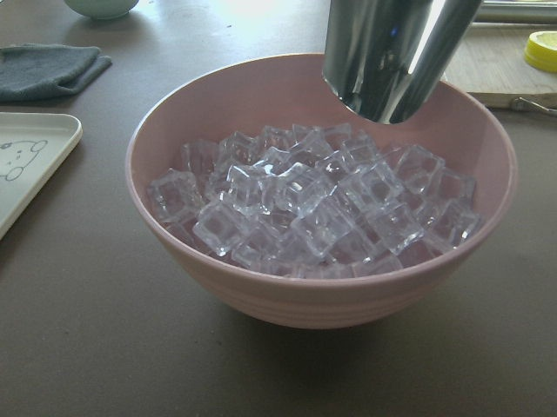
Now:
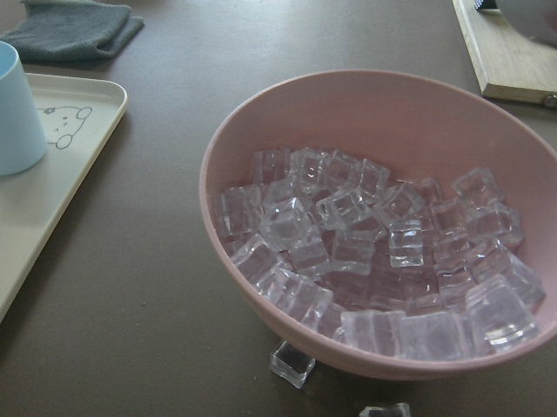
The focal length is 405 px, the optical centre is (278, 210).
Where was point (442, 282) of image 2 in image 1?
moved
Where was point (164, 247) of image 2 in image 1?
[99, 271]
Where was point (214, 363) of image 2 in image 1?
[134, 393]
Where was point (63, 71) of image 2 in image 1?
[26, 109]
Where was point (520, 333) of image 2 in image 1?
moved
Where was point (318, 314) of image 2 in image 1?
moved
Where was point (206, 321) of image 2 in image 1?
[132, 347]
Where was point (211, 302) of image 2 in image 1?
[139, 327]
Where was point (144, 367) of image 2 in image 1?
[57, 400]
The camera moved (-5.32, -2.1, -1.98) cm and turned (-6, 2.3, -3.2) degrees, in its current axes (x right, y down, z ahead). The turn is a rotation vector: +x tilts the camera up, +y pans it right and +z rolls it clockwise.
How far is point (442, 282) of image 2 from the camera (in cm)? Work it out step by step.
Match in image 1: it moved, so can't triangulate
Depth ≈ 23.9 cm
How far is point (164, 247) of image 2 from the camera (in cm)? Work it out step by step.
Match in image 1: (99, 271)
Lens distortion: small
Corrected for the turn = (99, 271) rotated by (6, -2.3, 3.2) degrees = (79, 218)
Parallax in x = 79 − 164 = -85 px
Pixels from centre = 79 − 278 = -199 px
Depth = (focal length × move right − pixels from centre × move ahead) / parallax = (405 × (-5.32) − (-199) × (-1.98)) / (-85) = (-2154.6 − 394.02) / (-85) = -2548.62 / (-85) = 30.0 cm
